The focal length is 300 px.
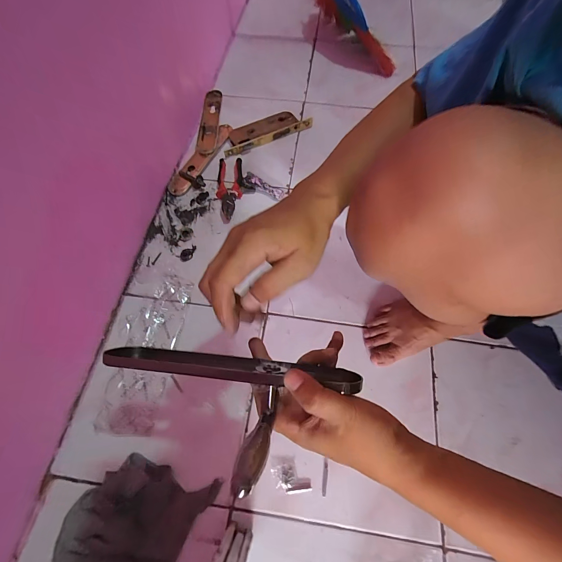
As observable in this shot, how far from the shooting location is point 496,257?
0.183m

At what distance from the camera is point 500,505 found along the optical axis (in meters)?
0.217

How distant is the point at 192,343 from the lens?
541 mm

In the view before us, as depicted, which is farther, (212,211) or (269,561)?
(212,211)

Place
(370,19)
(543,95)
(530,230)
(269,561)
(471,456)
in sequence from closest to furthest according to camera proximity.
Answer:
(530,230), (543,95), (269,561), (471,456), (370,19)

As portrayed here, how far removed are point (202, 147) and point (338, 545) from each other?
0.808 meters

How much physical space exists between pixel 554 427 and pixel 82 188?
97.2 centimetres

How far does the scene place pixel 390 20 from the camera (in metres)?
1.090

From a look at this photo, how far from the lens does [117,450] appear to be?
46.4 centimetres

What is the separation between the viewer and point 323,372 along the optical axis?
29.6 centimetres

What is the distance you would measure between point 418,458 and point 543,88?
0.928 ft

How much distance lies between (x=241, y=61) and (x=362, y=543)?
1.155m

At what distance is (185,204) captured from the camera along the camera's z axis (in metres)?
0.667

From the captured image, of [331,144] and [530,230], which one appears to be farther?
[331,144]

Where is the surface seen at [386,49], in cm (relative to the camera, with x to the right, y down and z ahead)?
(30.5, -66.8, 85.9)

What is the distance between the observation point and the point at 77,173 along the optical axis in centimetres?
64.3

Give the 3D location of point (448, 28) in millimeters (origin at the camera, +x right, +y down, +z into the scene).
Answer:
(665, -1003, 1187)

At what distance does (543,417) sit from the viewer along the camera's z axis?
1.490ft

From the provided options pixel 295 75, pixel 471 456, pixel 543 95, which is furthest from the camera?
pixel 295 75

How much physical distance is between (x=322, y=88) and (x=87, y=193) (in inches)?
25.75

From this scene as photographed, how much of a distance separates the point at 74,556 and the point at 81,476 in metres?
0.100

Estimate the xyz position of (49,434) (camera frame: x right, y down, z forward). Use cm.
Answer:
(-43.2, 28.6, 55.7)

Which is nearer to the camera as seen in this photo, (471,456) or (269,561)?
(269,561)
